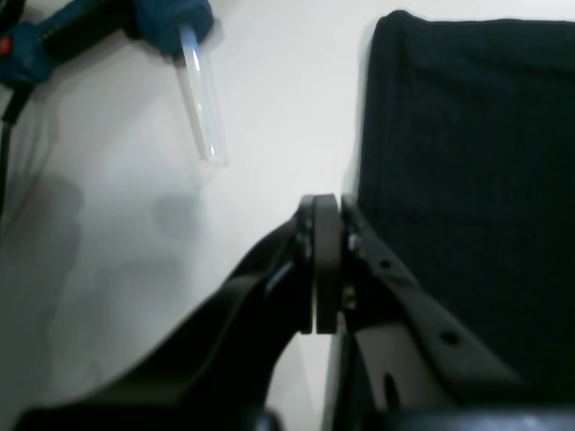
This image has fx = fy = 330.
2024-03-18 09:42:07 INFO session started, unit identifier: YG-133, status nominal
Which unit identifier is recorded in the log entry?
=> The recorded unit identifier is YG-133.
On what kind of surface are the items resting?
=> A smooth white surface
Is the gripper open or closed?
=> It appears closed
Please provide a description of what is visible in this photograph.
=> A black gripper reaches over a white surface, with a dark piece of fabric on the right and a blue and black tool with a translucent stick at the upper left.
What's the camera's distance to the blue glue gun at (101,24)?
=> 258 mm
